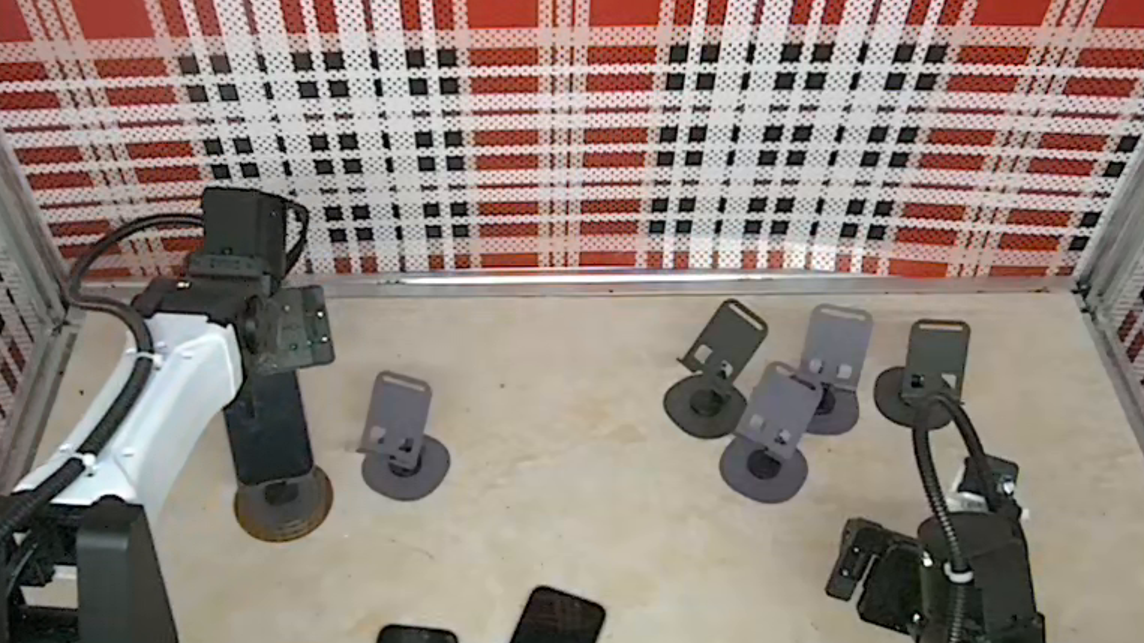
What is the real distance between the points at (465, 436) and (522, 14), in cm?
41.0
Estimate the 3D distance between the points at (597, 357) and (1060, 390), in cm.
47.8
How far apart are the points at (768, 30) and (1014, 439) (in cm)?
47.6
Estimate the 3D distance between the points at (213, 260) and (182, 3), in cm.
37.3
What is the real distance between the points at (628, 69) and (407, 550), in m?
0.515
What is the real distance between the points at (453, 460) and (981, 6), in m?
0.655
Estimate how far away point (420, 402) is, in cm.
101.0
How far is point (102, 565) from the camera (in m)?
0.525
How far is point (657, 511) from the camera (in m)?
1.055
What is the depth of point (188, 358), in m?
0.652
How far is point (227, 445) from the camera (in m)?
0.976
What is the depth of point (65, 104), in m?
1.091
